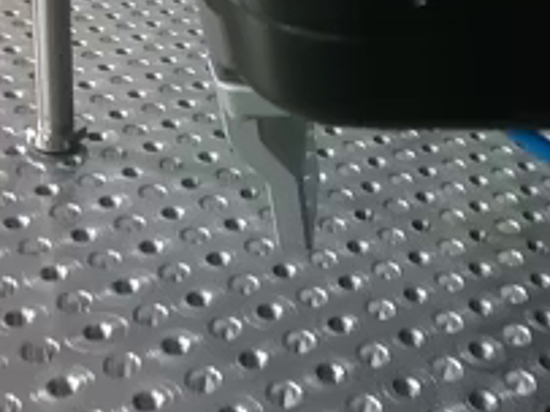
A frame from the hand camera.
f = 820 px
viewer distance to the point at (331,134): 334 mm
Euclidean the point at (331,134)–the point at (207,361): 145 mm
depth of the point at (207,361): 213 mm
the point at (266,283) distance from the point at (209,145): 85 mm
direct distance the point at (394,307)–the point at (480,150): 117 mm
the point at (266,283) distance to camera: 243 mm
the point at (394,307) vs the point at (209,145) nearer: the point at (394,307)
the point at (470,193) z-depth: 298 mm
